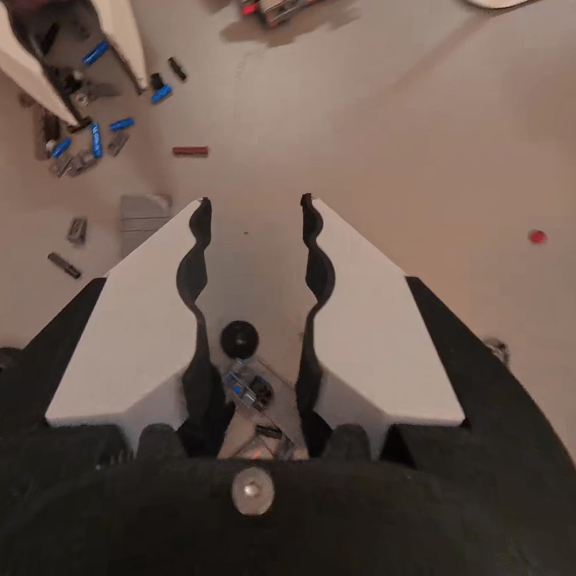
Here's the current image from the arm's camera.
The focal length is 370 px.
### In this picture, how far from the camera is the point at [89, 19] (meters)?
0.22 meters.

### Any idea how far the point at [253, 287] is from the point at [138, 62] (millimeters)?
141 millimeters.

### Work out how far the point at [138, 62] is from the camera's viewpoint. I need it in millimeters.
151 millimeters.

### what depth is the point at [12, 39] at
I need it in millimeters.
131 millimeters.

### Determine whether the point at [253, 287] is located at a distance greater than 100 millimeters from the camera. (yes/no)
Yes.

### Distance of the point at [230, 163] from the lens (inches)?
9 inches.

